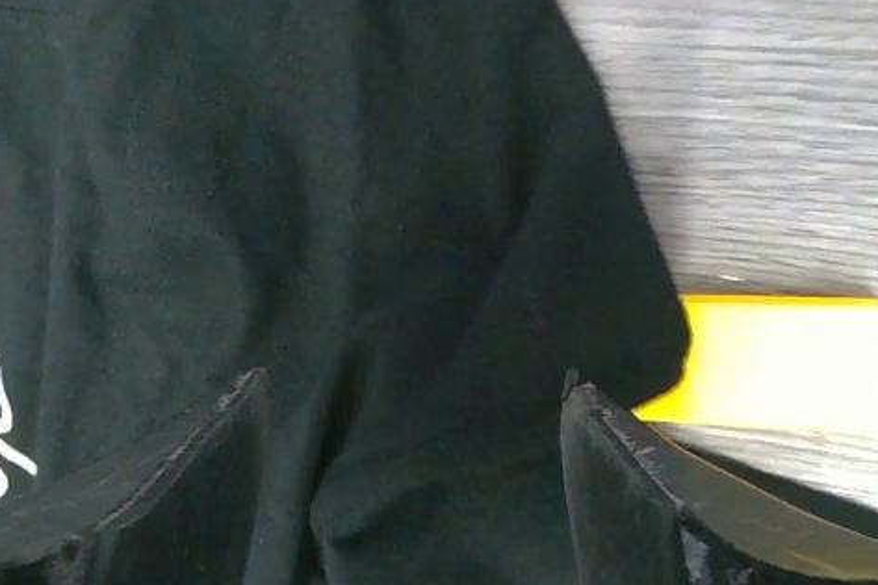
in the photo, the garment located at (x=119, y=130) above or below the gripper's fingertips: Above
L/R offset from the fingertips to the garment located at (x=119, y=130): Left 7.3 centimeters
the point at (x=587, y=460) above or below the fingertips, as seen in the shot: Below
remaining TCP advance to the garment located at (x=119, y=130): 7.6 centimeters
